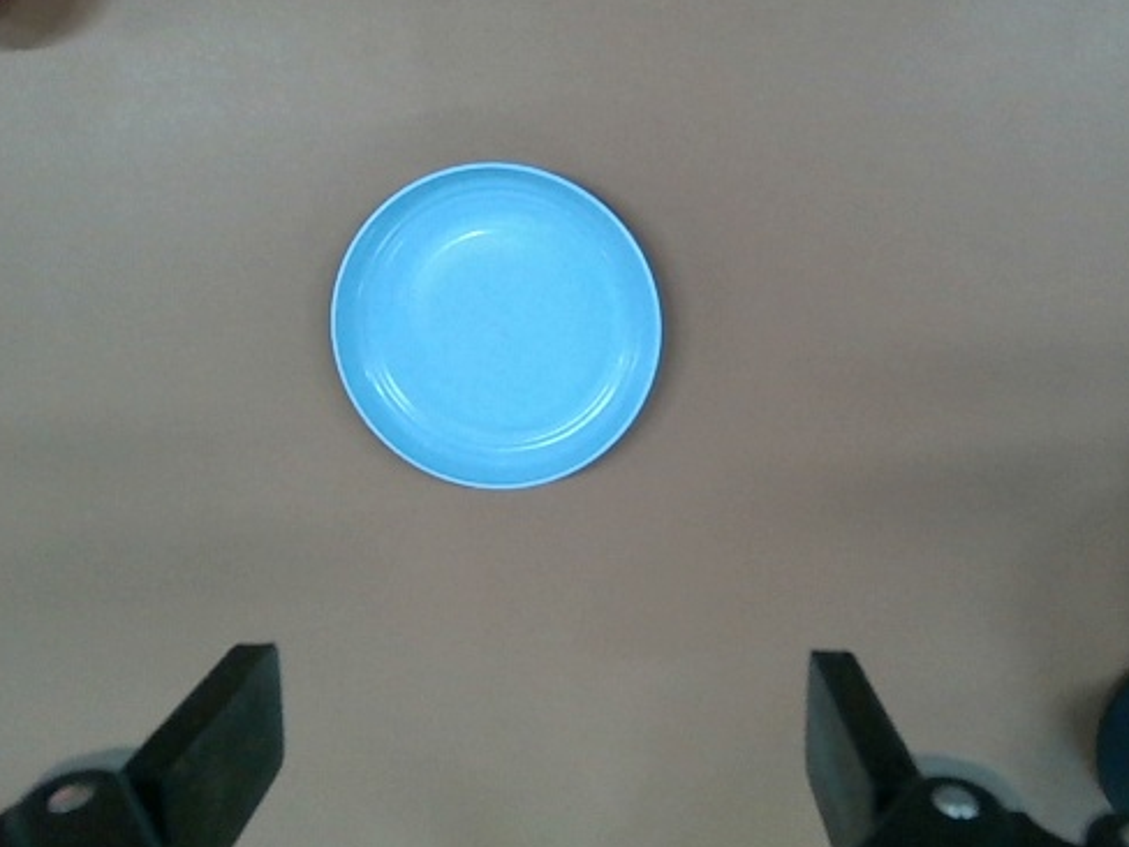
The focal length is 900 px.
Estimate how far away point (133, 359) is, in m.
0.575
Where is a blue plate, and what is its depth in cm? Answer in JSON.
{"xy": [496, 297], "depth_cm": 55.5}
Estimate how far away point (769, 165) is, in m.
0.544
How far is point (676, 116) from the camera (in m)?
0.540
